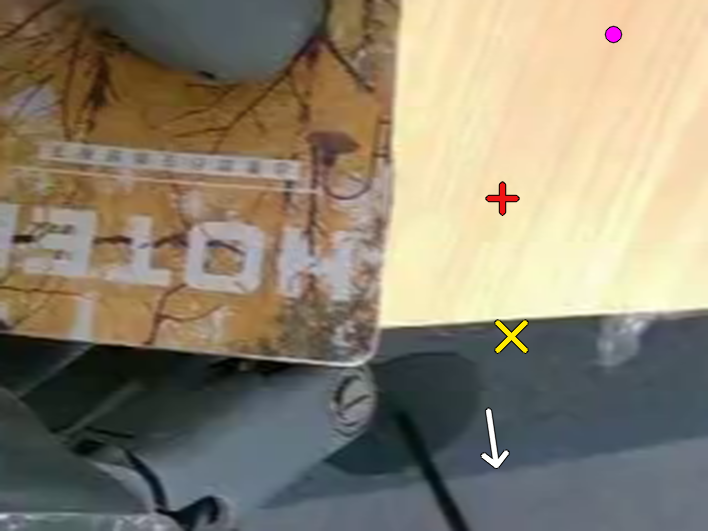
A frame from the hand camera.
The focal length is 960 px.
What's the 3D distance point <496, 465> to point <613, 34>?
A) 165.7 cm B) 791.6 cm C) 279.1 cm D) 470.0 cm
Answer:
A
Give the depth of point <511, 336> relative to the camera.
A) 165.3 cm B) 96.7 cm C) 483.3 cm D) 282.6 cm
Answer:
A
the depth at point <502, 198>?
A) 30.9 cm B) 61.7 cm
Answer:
A
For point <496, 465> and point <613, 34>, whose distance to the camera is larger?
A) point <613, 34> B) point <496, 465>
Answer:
B
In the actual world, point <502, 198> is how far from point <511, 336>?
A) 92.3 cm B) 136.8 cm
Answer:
B
